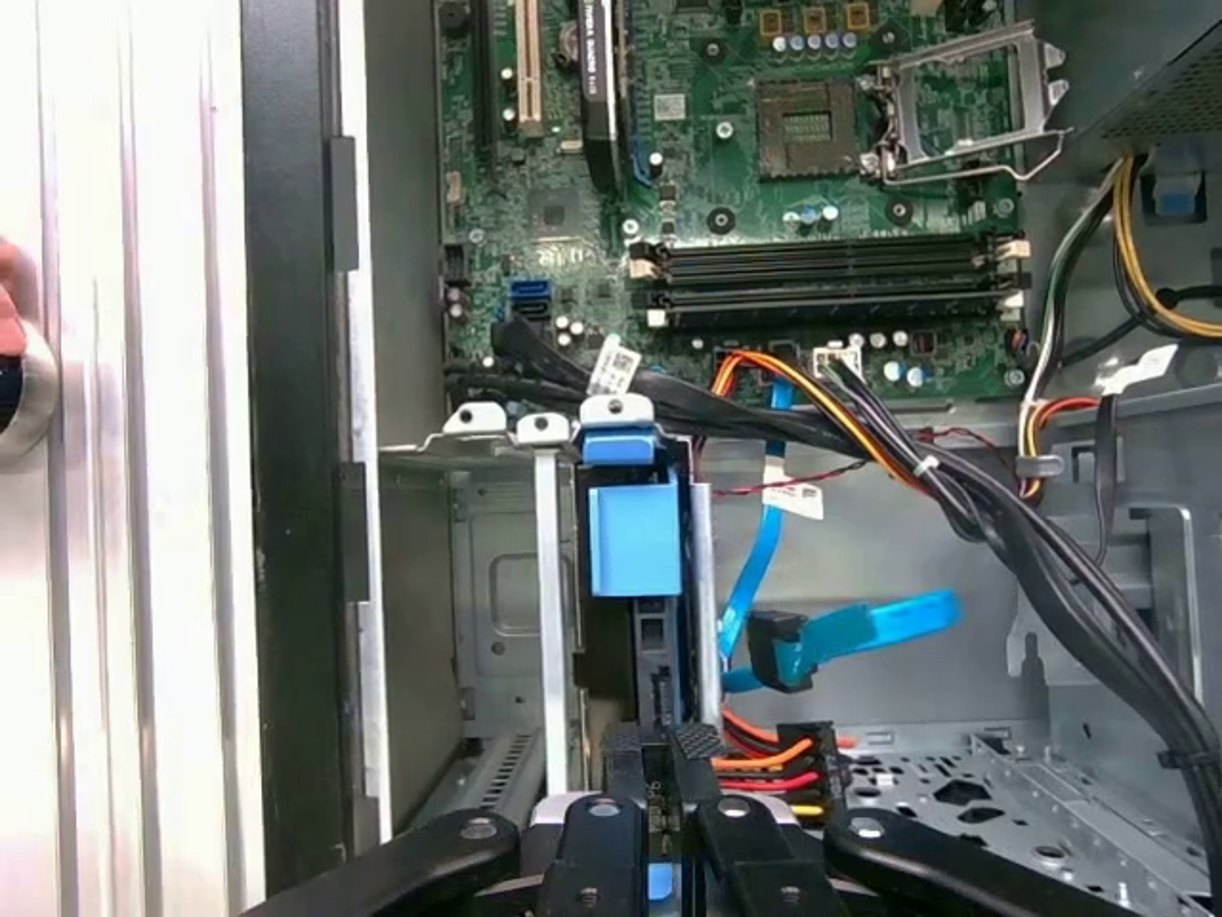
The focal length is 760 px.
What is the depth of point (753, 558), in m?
0.265
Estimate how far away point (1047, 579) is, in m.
0.217
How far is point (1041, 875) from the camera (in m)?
0.097
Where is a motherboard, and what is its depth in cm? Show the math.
Location: (663, 180)
Endpoints: (443, 200), (1018, 200)
Apparent size = 1018 - 443 = 575 px
True size: about 24.2 cm
Distance = focal length * true size / apparent size = 760 * 24.2 / 575 = 32.0 cm
